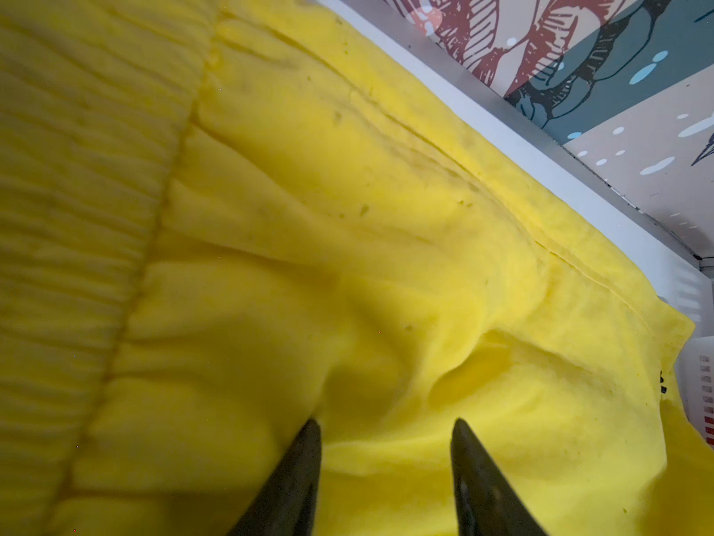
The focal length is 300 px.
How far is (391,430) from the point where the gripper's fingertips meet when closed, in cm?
1.8

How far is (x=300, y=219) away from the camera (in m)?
0.10

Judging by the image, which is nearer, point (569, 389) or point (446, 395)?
point (446, 395)

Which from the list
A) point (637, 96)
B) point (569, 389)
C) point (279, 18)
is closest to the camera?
point (279, 18)

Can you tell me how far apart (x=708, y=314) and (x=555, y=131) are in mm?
487

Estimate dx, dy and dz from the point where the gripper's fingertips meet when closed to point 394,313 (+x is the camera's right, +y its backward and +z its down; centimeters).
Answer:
(0.7, -2.1, -3.3)

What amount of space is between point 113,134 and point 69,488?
3.06 inches

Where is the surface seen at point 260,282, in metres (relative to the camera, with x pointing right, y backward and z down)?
(-0.029, -0.096, 0.004)

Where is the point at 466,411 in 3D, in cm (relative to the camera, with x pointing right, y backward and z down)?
(4.8, -13.0, 5.8)

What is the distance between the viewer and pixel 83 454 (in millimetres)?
74

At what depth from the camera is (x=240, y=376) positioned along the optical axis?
0.09 meters

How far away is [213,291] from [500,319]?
13.1cm

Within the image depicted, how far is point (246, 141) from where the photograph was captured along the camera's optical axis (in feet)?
0.33

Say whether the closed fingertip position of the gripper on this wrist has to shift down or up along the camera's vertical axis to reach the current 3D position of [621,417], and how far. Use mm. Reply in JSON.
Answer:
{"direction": "down", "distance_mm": 45}

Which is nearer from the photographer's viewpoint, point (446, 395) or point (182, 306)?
point (182, 306)

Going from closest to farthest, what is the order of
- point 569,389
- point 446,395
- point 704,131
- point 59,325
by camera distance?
point 59,325 < point 446,395 < point 569,389 < point 704,131

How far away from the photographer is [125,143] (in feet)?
0.27

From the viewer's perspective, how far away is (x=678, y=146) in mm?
248

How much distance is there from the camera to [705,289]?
44.2 centimetres

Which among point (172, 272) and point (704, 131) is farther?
point (704, 131)

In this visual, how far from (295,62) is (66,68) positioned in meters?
0.06

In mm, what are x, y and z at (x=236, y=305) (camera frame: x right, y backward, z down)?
(-35, -92, 10)

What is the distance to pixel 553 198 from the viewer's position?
0.592 ft

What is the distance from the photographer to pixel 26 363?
71mm

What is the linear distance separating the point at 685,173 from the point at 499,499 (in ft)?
1.34

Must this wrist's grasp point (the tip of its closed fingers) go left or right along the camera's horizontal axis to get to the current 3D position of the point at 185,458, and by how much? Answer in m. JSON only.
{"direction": "left", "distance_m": 0.051}

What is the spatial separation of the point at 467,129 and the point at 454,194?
3.8 cm
